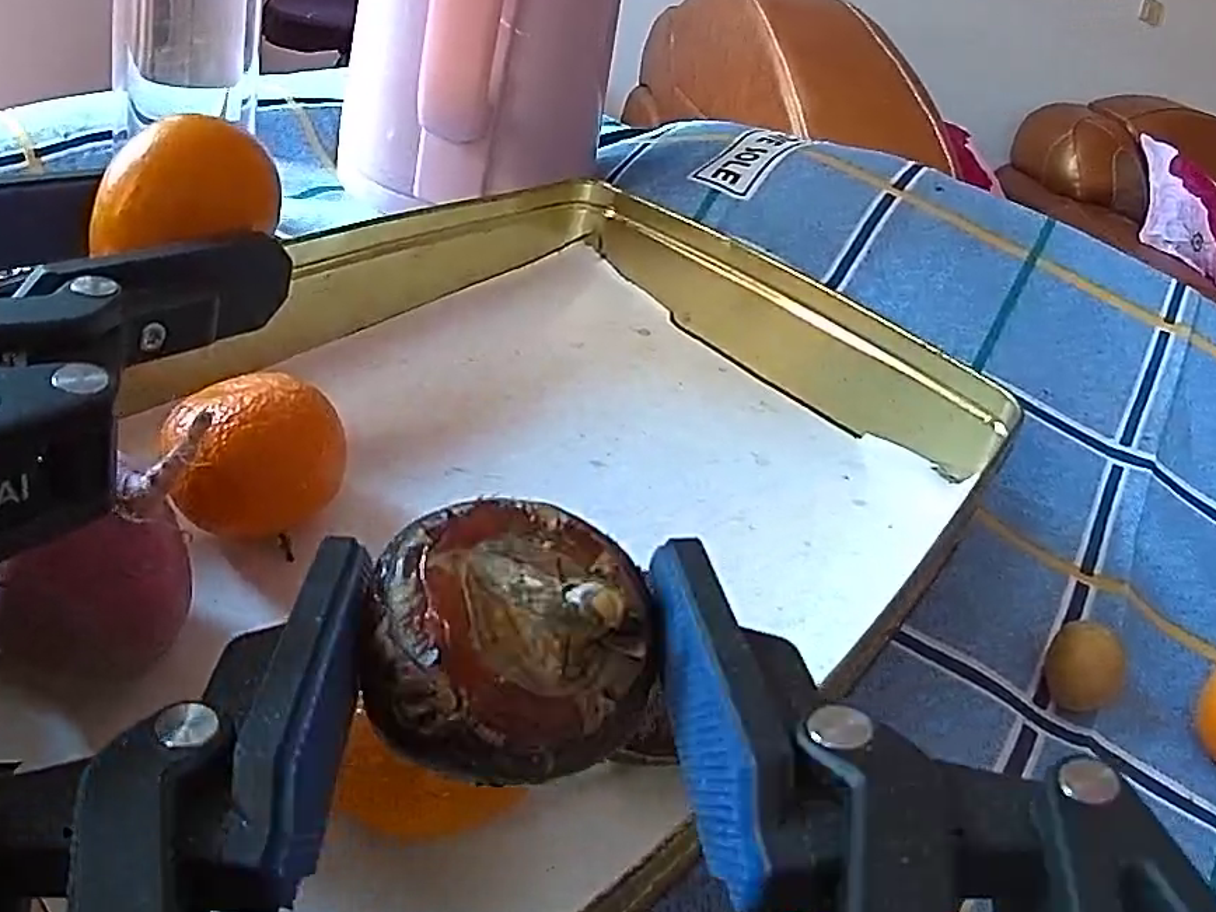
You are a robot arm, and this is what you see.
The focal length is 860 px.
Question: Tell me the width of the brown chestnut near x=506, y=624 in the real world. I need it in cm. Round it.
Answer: 4

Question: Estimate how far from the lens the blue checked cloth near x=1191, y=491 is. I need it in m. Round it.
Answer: 0.27

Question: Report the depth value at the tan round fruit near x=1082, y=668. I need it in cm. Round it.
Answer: 19

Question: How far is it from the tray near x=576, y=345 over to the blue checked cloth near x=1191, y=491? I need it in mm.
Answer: 271

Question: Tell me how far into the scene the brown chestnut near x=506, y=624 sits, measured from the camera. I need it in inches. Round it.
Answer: 4

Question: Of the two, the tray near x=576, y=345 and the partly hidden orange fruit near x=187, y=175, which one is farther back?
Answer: tray

